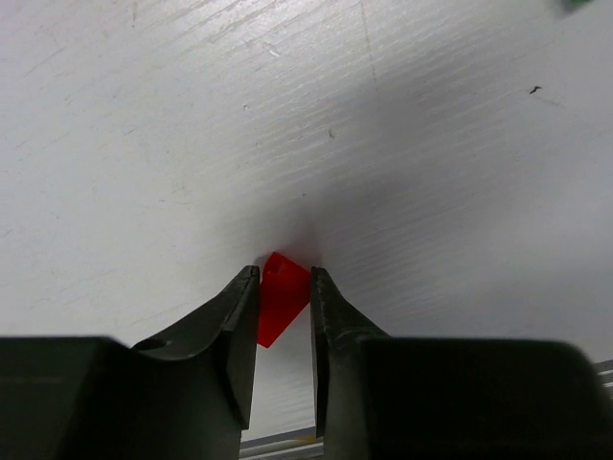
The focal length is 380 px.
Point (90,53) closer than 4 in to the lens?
no

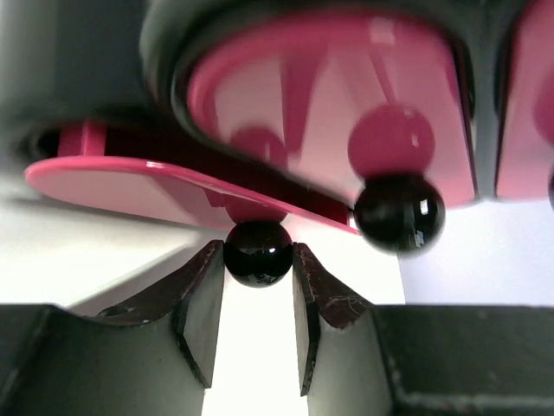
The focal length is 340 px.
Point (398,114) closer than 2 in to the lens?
no

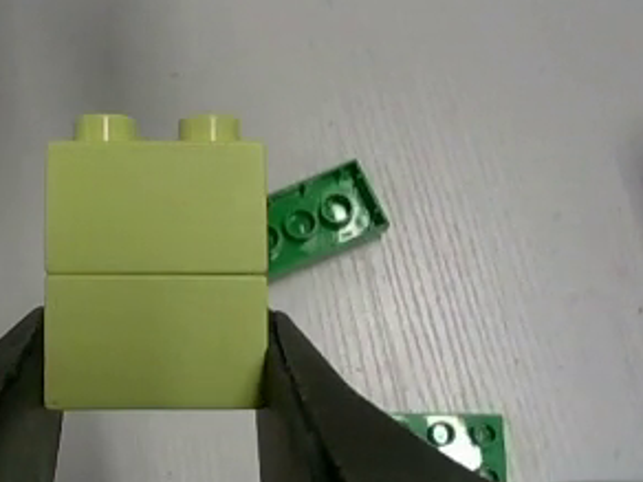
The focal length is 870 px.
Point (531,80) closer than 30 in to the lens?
yes

